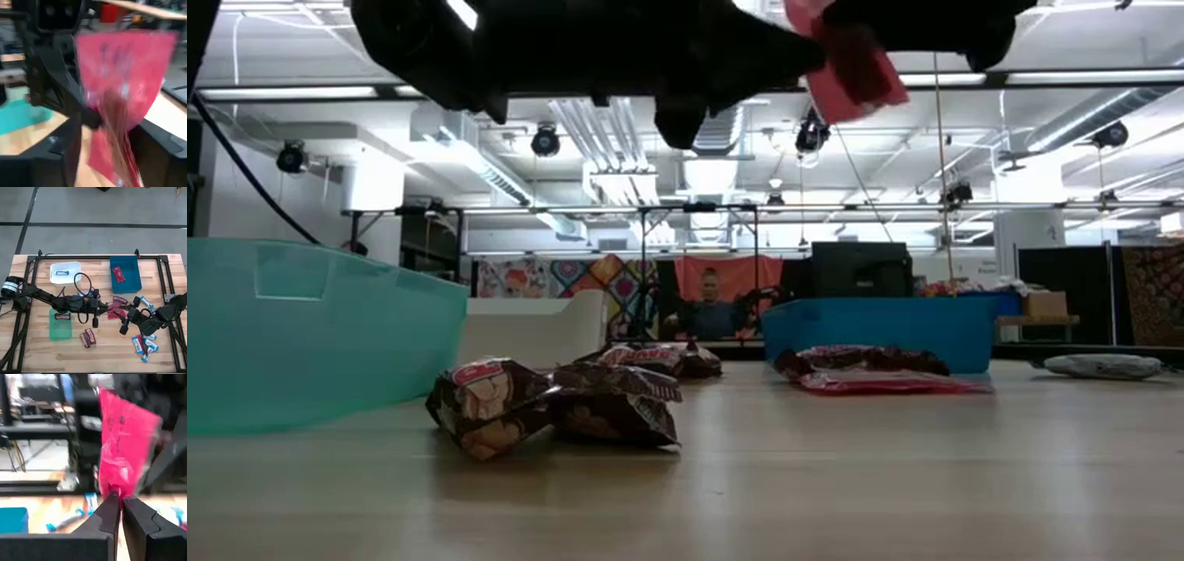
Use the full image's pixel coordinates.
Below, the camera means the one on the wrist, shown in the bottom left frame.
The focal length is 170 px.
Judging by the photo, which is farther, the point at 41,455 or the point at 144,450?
the point at 41,455

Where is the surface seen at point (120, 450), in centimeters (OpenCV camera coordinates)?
(1.6, -1.0, 9.9)

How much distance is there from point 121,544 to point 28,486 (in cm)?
35.1

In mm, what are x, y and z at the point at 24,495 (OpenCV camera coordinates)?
(-208, 85, 519)

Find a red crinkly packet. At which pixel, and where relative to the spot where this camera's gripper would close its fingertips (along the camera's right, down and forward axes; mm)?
(122, 447), offset (0, -32, -10)

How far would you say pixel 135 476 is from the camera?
0.313 ft

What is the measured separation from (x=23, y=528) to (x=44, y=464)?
2.93 meters

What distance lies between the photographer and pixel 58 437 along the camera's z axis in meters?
0.82

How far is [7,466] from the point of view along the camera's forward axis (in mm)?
3151

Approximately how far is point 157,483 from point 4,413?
0.93 m

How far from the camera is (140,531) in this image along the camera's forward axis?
0.06 m

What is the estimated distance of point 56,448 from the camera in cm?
407.8

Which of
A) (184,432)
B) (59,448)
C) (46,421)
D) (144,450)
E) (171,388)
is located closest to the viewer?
(144,450)

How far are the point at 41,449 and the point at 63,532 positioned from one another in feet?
12.39

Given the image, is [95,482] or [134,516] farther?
[95,482]

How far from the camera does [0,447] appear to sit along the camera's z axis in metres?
4.07

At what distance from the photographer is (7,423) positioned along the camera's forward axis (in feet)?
2.86

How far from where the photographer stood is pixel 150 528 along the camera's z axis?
0.198 feet
